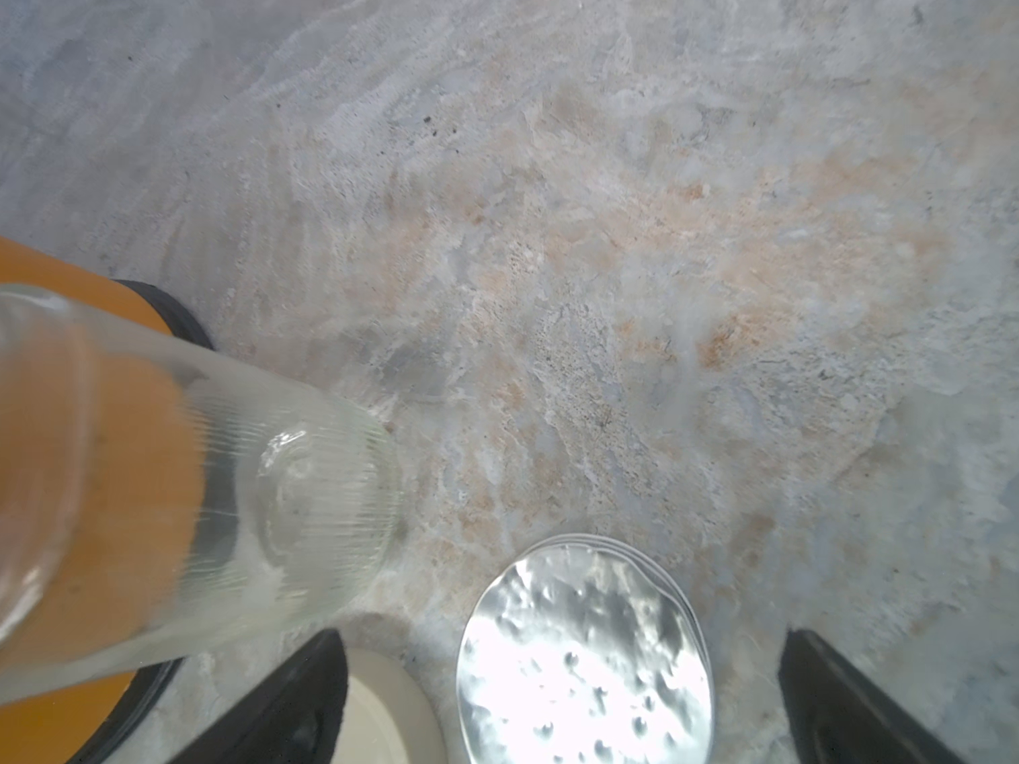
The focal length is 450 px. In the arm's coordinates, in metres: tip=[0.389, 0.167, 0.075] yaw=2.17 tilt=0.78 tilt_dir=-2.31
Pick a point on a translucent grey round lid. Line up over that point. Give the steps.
Translucent grey round lid: pixel (586, 688)
Going straight down, the gripper lands at: (613, 618)
Error right in the image ≈ -0.010 m
Error up in the image ≈ -0.020 m
Image right, in the arm's axes = (cos(yaw), sin(yaw)) = (cos(2.17), sin(2.17)) = (-0.564, 0.826)
Image up, in the arm's axes = (-sin(yaw), cos(yaw)) = (-0.826, -0.564)
Move = error right · image right + error up · image up = -0.010 · (-0.564, 0.826) + (-0.020) · (-0.826, -0.564) = (0.022, 0.003) m
Target = tip + move = (0.389, 0.167) + (0.022, 0.003) = (0.411, 0.170) m
Length of the move = √(0.022² + 0.003²) = 0.022 m
Lined up before the move (within 0.02 m)? 0.022 ≥ 0.02, so no
